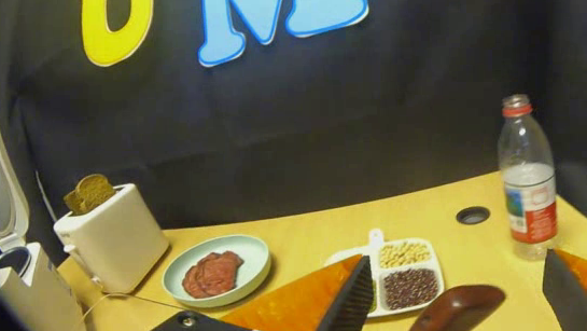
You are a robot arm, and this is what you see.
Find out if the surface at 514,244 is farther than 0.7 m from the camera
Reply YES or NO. NO
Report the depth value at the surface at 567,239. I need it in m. It's about 0.335 m away.
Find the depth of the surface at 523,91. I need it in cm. Approximately 49.1 cm.
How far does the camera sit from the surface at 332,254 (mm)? Estimated at 530 mm.
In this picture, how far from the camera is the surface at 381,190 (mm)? About 642 mm.
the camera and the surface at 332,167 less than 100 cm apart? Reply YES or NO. YES
